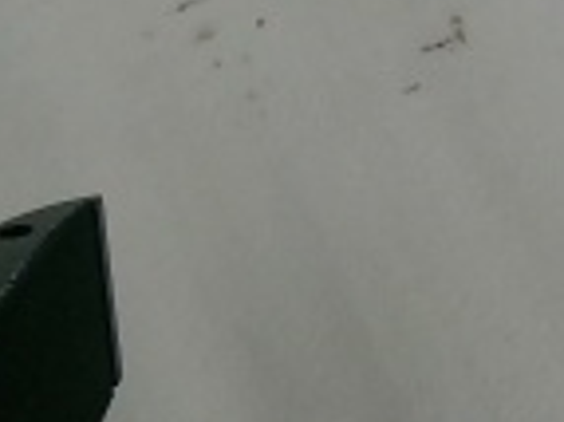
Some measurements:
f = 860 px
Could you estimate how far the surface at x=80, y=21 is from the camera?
About 23.3 centimetres
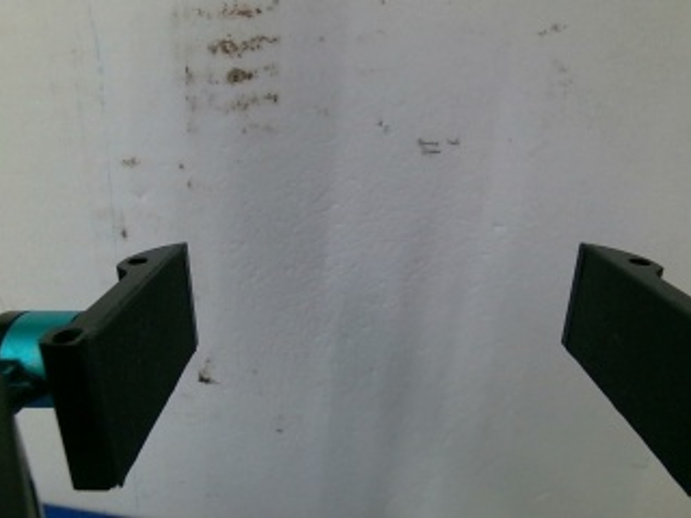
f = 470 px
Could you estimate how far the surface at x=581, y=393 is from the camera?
About 19.9 centimetres
